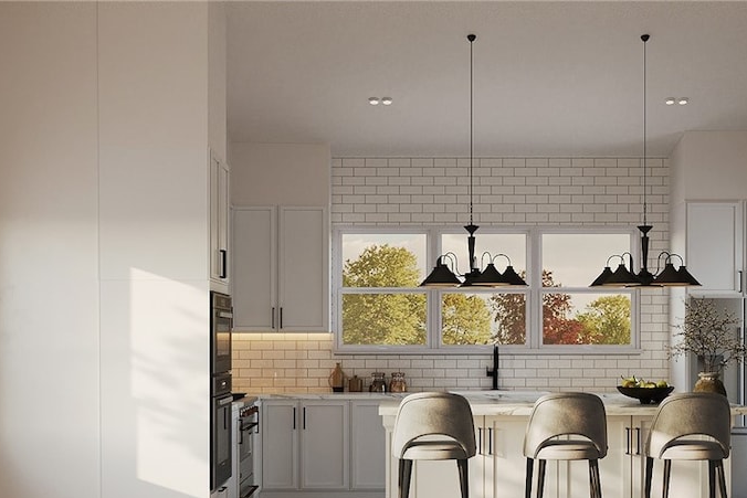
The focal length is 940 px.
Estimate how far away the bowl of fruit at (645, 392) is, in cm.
618.8
